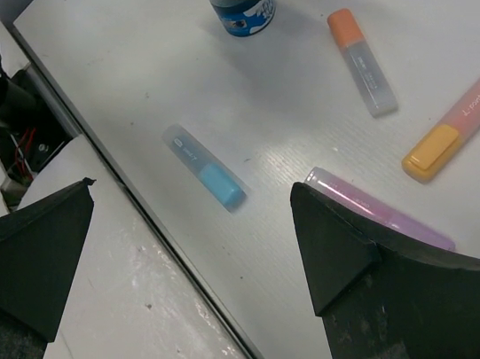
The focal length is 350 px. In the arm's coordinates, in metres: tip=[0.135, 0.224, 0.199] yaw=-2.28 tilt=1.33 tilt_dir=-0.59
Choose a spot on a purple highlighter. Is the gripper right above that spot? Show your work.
Purple highlighter: at (321, 179)
Where the gripper would land: (289, 248)
Gap right in the image ≈ 0.035 m
Gap up in the image ≈ 0.054 m
Image right, in the arm's axes = (cos(yaw), sin(yaw)) = (cos(-2.28), sin(-2.28)) = (-0.651, -0.759)
Image up, in the arm's axes = (-sin(yaw), cos(yaw)) = (0.759, -0.651)
Move = gap right × image right + gap up × image up = 0.035 × (-0.651, -0.759) + 0.054 × (0.759, -0.651) = (0.018, -0.062) m
Goal = tip + move = (0.135, 0.224) + (0.018, -0.062) = (0.153, 0.162) m
Distance to move = √(0.018² + (-0.062)²) = 0.065 m
Lined up (within 0.02 m)? 0.065 ≥ 0.02, so no
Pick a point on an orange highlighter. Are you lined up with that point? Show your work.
Orange highlighter: at (439, 145)
Where the gripper would land: (289, 248)
Gap right in the image ≈ 0.127 m
Gap up in the image ≈ 0.067 m
Image right, in the arm's axes = (cos(yaw), sin(yaw)) = (cos(-2.28), sin(-2.28)) = (-0.651, -0.759)
Image up, in the arm's axes = (-sin(yaw), cos(yaw)) = (0.759, -0.651)
Move = gap right × image right + gap up × image up = 0.127 × (-0.651, -0.759) + 0.067 × (0.759, -0.651) = (-0.032, -0.140) m
Goal = tip + move = (0.135, 0.224) + (-0.032, -0.140) = (0.103, 0.084) m
Distance to move = √((-0.032)² + (-0.140)²) = 0.144 m
Lined up (within 0.02 m)? 0.144 ≥ 0.02, so no
